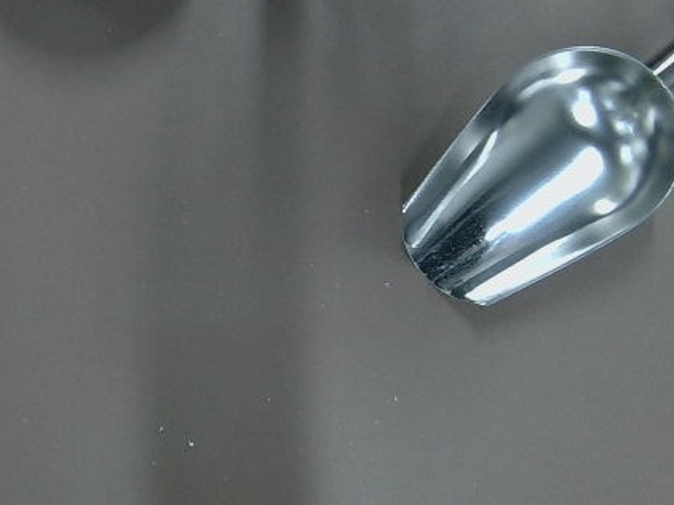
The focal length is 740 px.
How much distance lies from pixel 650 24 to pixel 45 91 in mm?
351

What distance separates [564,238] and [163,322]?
22.5 centimetres

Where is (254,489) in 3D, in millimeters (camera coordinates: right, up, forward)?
(-46, -134, 415)

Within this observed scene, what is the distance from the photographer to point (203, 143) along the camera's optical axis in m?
0.429

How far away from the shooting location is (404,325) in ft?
1.371

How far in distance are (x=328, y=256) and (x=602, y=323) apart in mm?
153

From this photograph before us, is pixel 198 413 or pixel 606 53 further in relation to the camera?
pixel 198 413

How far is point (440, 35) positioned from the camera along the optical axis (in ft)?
1.404

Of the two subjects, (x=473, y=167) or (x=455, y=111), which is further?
(x=455, y=111)

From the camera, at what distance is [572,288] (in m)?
0.416

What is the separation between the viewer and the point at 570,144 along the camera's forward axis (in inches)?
15.74

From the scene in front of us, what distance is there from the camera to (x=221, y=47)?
17.03 inches

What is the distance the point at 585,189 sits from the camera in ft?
1.304

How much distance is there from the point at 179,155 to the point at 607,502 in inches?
11.96

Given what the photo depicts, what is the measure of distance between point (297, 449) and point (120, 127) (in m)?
0.215

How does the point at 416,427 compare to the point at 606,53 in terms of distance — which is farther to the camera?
the point at 416,427

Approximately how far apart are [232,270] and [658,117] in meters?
0.236

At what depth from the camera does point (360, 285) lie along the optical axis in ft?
1.378

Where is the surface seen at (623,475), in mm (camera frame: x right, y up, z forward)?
(152, -119, 408)

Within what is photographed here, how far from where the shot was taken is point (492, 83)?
1.395ft

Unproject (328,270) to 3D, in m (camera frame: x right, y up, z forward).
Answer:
(-0.005, -0.010, 0.421)
